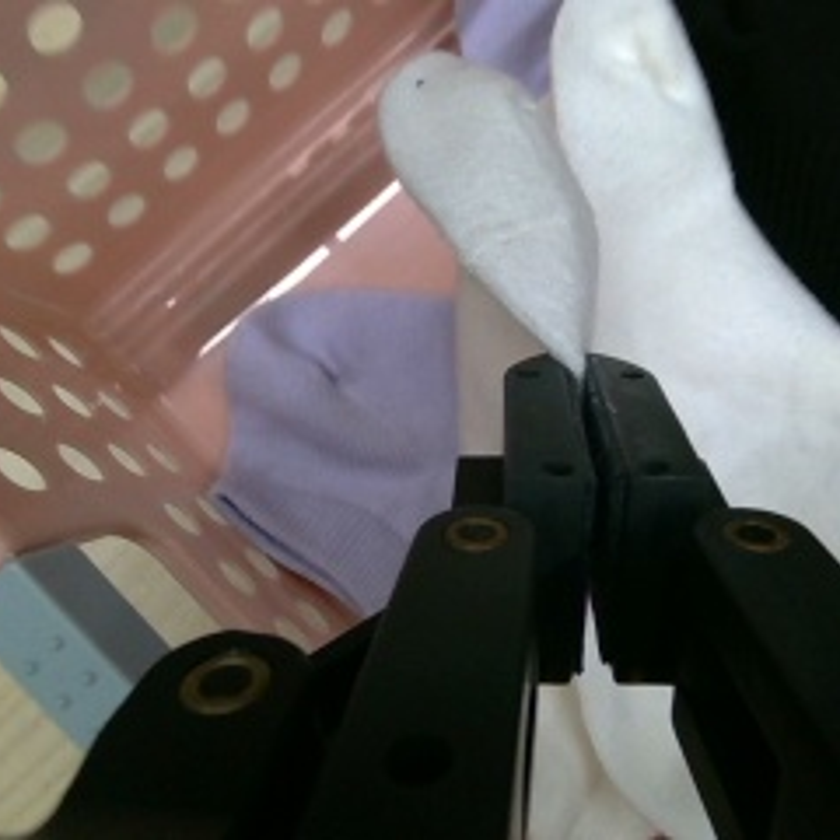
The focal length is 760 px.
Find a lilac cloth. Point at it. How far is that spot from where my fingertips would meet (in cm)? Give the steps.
Where the fingertips would meet: pixel (586, 470), depth ~ 11.4 cm
Lilac cloth: pixel (344, 446), depth ~ 17.4 cm
Ahead = object depth - fingertip depth = 17.4 - 11.4 = 6.0 cm
Right of the fingertips ~ -5.0 cm
Down from the fingertips ~ -0.2 cm
Straight-line distance = sqrt(ahead**2 + right**2 + down**2) = sqrt(6.0**2 + (-5.0)**2 + (-0.2)**2) = 7.8 cm
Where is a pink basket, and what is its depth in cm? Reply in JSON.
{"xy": [71, 166], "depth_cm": 13.9}
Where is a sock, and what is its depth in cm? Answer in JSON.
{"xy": [512, 222], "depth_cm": 11.1}
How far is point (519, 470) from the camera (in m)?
0.09
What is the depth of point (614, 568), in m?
0.08
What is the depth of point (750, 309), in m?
0.16
